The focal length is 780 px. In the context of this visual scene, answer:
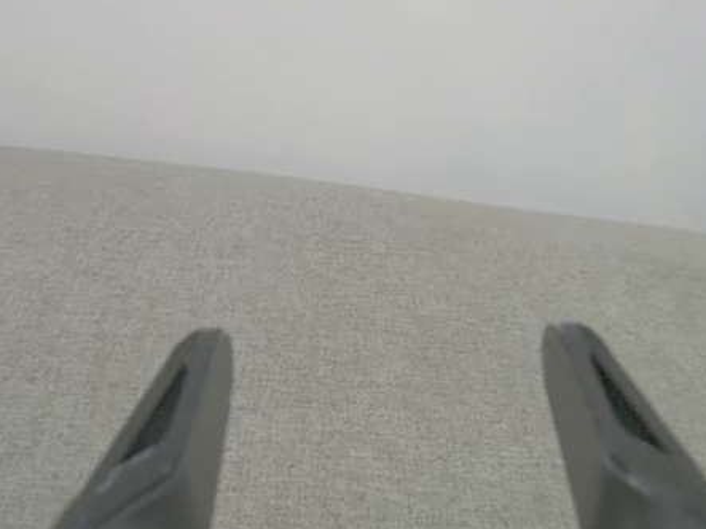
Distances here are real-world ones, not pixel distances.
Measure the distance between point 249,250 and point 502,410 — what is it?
0.164 metres

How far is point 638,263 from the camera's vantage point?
465 millimetres

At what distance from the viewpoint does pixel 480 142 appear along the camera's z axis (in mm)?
709

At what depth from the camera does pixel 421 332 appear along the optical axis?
0.367 m

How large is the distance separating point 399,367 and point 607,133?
1.496 ft

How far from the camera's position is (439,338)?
363 mm

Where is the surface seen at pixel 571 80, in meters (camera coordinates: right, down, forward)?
(0.195, -0.165, 0.683)

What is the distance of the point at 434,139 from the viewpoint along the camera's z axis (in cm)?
70.6

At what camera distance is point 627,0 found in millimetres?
647

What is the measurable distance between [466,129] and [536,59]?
0.086 metres

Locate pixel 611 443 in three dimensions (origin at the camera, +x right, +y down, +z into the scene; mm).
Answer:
(27, 19, 82)

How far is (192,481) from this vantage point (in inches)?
3.45

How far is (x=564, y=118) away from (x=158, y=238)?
1.387ft

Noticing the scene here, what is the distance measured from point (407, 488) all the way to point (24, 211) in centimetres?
27.5

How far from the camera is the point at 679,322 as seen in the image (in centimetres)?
40.4

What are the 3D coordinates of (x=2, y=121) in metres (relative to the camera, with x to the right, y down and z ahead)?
(-0.300, -0.124, 0.683)

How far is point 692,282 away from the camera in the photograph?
449mm
